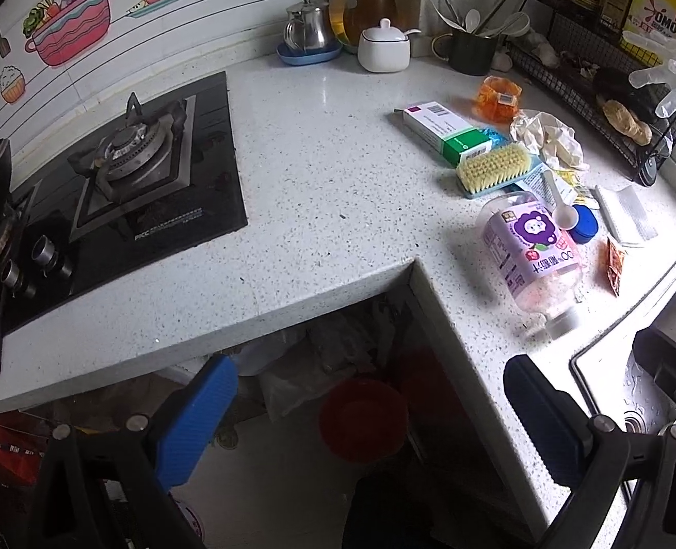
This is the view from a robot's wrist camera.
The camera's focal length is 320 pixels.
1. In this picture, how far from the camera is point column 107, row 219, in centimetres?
31.7 centimetres
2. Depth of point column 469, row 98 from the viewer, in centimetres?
39.9 centimetres
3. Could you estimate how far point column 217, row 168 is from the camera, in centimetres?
33.7 centimetres
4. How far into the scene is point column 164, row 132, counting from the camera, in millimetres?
364 millimetres
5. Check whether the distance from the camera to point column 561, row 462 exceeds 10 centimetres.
no
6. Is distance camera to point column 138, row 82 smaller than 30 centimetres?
no
